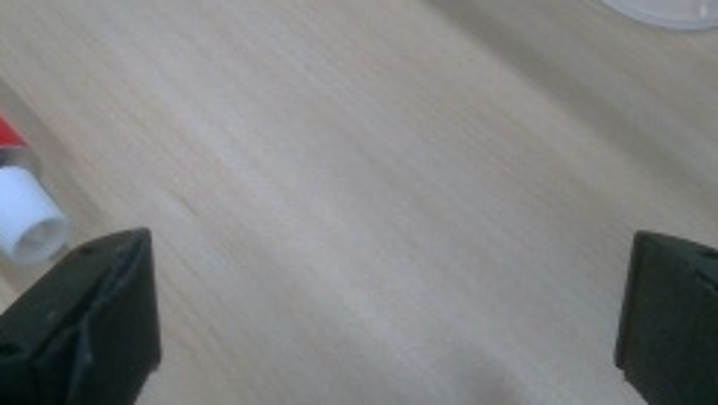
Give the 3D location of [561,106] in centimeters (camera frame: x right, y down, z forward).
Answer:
(5.1, -2.4, 16.2)

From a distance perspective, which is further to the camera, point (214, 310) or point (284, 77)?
point (284, 77)

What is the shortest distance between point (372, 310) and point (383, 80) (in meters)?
0.060

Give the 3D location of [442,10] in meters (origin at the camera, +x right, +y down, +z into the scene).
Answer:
(0.022, -0.052, 0.173)

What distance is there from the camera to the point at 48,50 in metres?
0.158

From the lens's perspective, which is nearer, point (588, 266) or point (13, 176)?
point (13, 176)

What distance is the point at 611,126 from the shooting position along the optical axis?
0.528ft

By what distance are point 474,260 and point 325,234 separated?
0.034 metres

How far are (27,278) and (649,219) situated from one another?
0.141m

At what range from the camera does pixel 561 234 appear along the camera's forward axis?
147 millimetres

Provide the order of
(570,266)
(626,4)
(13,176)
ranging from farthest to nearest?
1. (626,4)
2. (570,266)
3. (13,176)

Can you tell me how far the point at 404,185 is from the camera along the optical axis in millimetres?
150

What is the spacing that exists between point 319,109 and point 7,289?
0.269 ft

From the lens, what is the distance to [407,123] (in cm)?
15.7

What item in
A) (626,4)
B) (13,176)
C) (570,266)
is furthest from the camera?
(626,4)

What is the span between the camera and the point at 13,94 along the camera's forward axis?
0.152 m

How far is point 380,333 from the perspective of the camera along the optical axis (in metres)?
0.134

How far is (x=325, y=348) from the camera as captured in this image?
0.132 metres

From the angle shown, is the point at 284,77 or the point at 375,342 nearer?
the point at 375,342

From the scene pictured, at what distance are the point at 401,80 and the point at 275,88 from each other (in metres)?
0.032

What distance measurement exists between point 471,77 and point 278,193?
0.059 m

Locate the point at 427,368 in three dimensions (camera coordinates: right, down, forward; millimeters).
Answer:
(14, 35, 132)

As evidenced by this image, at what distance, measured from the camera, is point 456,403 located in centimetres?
12.9
